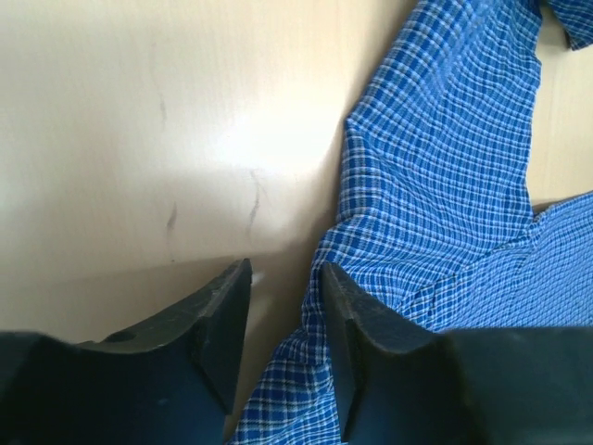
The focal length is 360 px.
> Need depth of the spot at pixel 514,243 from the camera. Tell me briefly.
From the lens, the spot at pixel 514,243 is about 24.6 cm away.
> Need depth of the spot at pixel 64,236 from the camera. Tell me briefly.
From the lens, the spot at pixel 64,236 is about 11.6 cm away.
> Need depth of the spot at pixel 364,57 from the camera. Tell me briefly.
From the lens, the spot at pixel 364,57 is about 16.8 cm away.
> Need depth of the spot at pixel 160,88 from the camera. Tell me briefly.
From the lens, the spot at pixel 160,88 is about 12.4 cm away.
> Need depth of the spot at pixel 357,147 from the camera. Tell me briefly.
From the lens, the spot at pixel 357,147 is about 16.6 cm away.
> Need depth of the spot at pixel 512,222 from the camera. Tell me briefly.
From the lens, the spot at pixel 512,222 is about 24.1 cm away.
